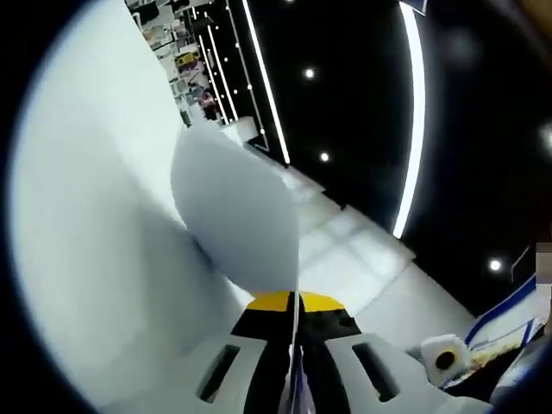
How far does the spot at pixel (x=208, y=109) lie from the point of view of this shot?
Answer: around 5.34 meters
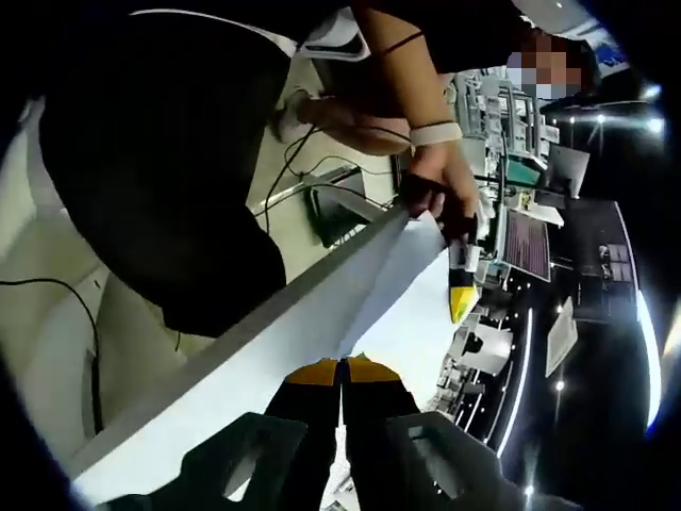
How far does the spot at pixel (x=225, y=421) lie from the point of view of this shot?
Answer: around 0.11 meters
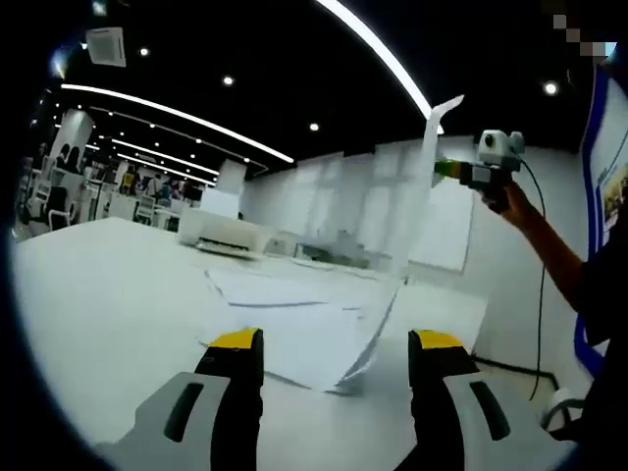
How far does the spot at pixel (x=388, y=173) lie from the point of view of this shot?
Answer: around 2.99 meters
